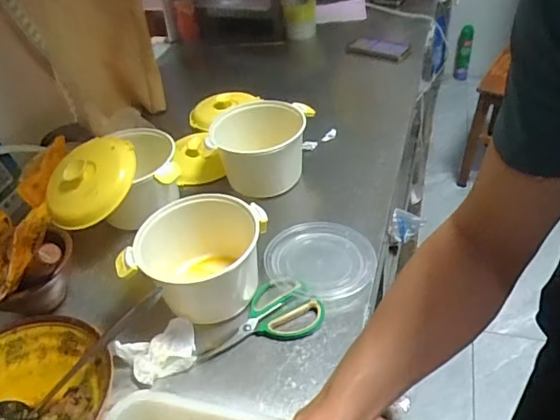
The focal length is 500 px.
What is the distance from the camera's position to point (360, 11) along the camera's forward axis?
1672mm

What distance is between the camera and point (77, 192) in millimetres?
800

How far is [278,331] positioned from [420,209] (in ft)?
4.211

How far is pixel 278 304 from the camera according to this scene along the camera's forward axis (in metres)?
0.718

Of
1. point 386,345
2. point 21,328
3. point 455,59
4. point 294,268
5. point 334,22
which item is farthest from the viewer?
point 455,59

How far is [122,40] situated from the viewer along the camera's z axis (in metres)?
1.141

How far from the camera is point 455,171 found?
2141mm

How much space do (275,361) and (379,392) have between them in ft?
1.023

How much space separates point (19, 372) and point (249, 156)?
1.517ft

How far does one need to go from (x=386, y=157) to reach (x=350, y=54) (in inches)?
18.01

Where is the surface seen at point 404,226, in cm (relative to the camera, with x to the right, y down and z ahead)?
(30.3, 4.0, 120.4)

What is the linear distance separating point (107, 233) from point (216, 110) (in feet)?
1.444

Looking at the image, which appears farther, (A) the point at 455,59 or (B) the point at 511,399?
(A) the point at 455,59

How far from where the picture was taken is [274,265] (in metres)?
0.766

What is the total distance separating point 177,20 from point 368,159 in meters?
0.919

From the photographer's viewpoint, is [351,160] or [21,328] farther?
[351,160]

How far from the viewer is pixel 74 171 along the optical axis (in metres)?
0.803

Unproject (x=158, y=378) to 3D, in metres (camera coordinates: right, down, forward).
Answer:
(-0.160, 0.223, 0.653)

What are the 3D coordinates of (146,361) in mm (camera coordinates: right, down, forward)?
(-179, 203, 663)

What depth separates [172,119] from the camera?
1.244 metres

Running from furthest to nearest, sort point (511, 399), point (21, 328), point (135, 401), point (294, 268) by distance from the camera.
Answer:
point (511, 399)
point (294, 268)
point (21, 328)
point (135, 401)

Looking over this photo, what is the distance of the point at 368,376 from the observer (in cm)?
36.5

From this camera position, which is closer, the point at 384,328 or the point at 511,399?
the point at 384,328
